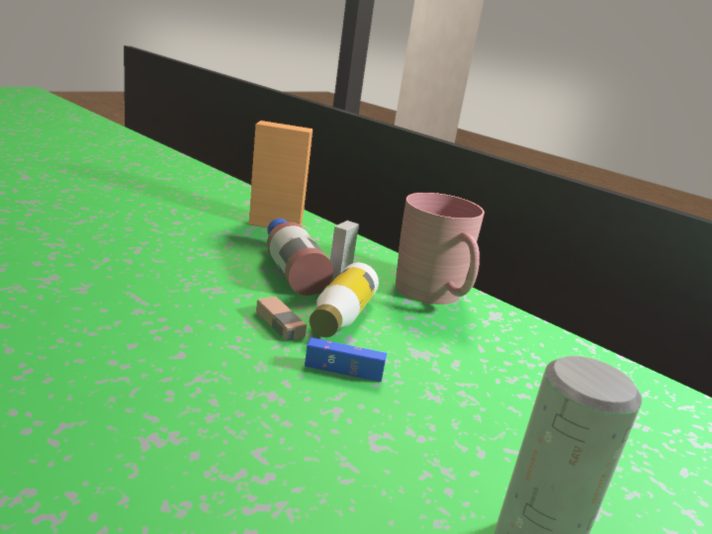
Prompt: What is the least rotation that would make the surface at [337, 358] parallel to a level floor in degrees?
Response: 90°.

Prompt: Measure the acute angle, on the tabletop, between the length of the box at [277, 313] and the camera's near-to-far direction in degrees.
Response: 39°.

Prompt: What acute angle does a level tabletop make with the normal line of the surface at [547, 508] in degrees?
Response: 0°.

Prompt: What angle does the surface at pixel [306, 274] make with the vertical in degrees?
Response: 0°.

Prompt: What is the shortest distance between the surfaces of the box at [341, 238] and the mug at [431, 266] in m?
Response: 0.051 m.

